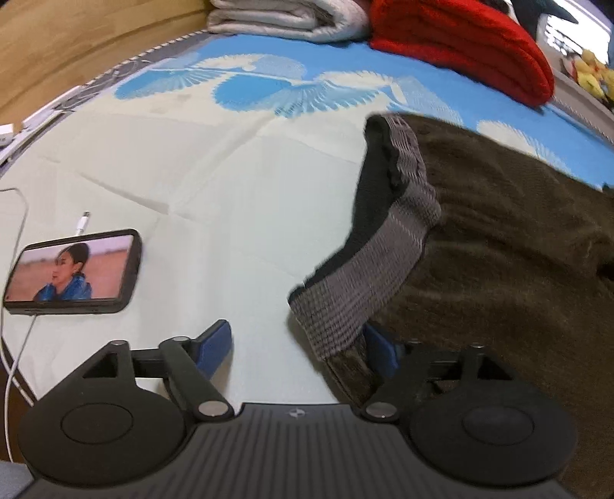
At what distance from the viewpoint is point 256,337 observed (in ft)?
0.584

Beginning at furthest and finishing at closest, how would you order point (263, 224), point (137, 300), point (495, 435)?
point (263, 224)
point (137, 300)
point (495, 435)

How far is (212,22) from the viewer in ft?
2.411

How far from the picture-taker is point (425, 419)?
5.4 centimetres

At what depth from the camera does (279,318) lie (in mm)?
187

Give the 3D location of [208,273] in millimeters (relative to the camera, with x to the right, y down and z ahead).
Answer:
(-68, 12, 206)

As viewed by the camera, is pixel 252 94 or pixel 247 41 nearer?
pixel 252 94

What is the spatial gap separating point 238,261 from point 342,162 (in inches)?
6.18

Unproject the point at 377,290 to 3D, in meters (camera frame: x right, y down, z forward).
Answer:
(0.044, 0.019, 0.158)

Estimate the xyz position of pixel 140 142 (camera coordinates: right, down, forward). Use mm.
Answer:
(-214, -155, 320)

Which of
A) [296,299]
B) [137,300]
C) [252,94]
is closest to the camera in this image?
[296,299]

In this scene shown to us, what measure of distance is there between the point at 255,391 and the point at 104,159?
349 mm

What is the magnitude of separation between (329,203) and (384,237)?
0.287 ft

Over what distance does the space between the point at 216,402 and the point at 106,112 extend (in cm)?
56.8

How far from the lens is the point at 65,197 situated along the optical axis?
0.862 ft

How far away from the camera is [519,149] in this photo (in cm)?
36.2

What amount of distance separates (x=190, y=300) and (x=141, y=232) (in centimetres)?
9.2

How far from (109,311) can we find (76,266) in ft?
0.205

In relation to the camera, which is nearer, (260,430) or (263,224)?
(260,430)

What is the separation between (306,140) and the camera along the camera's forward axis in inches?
12.27

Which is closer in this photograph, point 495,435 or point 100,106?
point 495,435

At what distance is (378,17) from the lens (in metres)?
0.558

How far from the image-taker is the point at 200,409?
0.060 m
